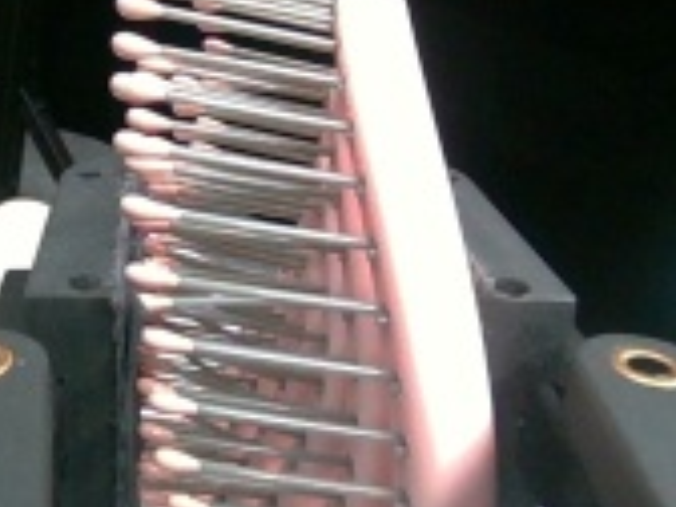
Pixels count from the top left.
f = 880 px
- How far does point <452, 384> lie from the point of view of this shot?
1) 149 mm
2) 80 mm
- 2) 80 mm
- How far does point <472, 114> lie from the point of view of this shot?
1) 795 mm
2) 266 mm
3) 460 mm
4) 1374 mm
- 4) 1374 mm
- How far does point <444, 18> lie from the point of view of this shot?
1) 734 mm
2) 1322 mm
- 2) 1322 mm
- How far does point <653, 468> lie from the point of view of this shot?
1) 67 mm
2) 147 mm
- 1) 67 mm
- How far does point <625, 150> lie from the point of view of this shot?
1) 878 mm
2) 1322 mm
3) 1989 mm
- 2) 1322 mm
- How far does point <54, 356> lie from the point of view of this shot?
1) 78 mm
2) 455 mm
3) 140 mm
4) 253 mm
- 1) 78 mm
